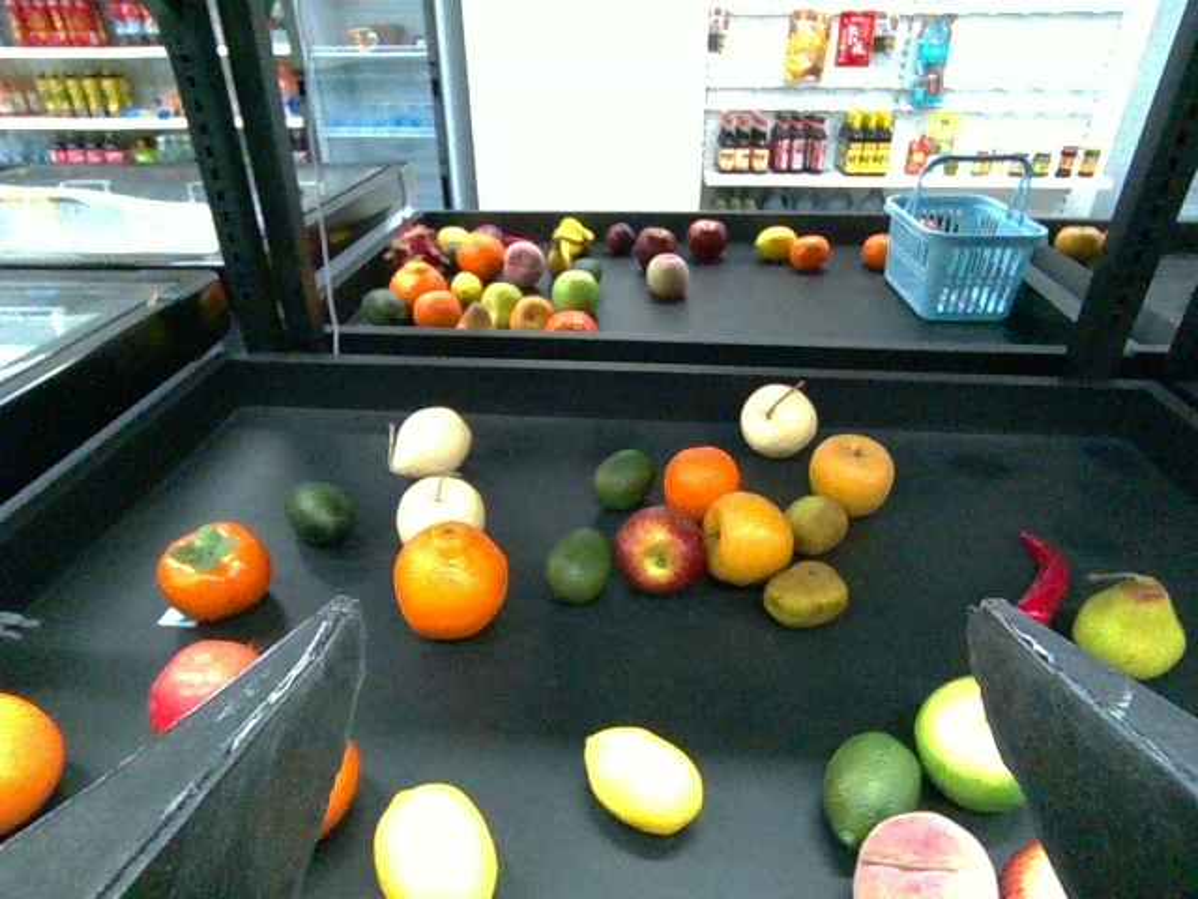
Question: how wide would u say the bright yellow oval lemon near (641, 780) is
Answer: It measures about 59 mm.

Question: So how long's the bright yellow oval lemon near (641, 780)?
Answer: close to 90 mm

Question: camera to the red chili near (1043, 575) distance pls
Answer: I'd say 699 mm.

